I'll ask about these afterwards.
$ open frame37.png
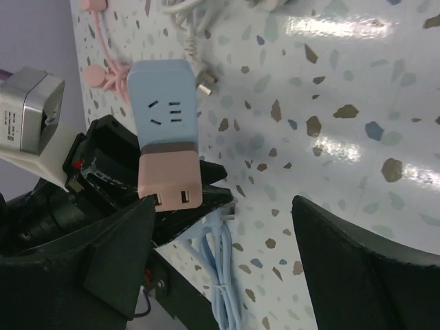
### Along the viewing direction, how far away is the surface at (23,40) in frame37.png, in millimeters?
525 millimetres.

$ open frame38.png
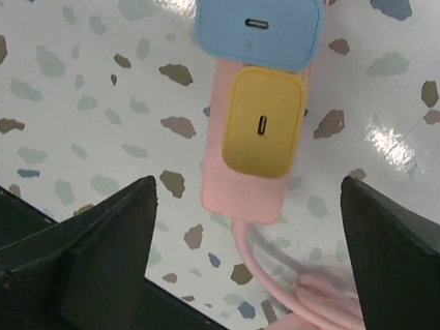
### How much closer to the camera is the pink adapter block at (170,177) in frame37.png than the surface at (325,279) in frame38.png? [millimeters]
89 millimetres.

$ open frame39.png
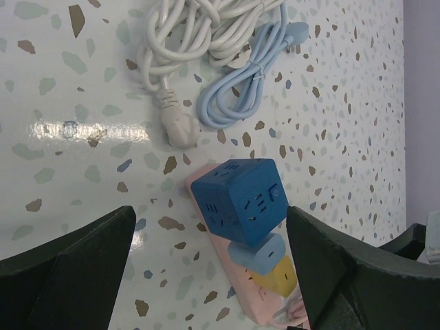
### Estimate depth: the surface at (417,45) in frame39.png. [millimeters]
684 millimetres.

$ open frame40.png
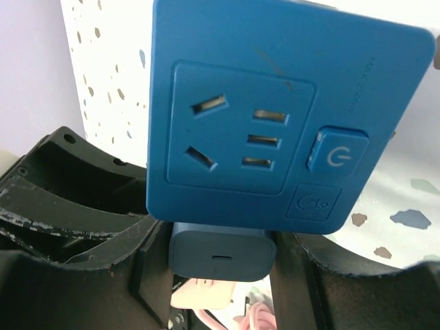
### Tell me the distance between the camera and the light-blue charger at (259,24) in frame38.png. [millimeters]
132 millimetres.

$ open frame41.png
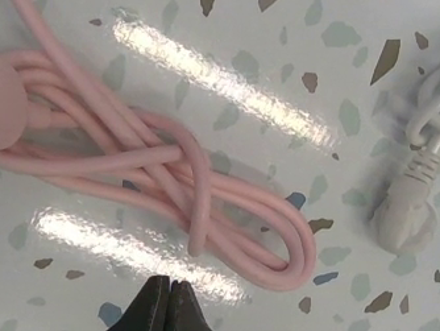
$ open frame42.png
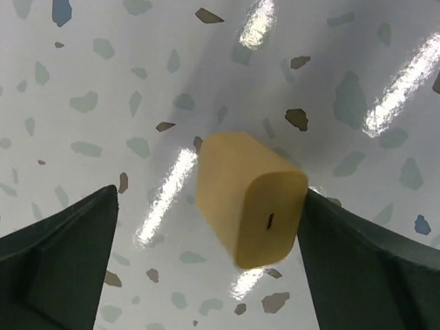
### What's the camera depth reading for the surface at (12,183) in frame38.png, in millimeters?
285 millimetres.

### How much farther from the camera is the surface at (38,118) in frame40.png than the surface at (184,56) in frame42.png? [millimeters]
382 millimetres.

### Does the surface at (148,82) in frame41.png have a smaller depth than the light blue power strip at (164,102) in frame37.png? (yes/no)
No.

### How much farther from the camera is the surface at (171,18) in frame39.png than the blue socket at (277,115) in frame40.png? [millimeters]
160 millimetres.

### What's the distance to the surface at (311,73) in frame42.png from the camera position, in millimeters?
149 millimetres.

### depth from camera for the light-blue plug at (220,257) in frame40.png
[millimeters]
105 millimetres.

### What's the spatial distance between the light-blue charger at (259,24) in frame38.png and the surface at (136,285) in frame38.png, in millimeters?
92 millimetres.

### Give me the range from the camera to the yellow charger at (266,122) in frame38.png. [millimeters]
147 millimetres.

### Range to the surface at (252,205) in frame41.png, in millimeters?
255 millimetres.

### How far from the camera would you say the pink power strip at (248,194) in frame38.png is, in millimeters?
214 millimetres.

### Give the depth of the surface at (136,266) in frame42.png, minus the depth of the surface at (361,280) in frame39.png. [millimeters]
147 millimetres.

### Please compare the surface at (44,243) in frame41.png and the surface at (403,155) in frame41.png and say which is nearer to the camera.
The surface at (44,243) in frame41.png.

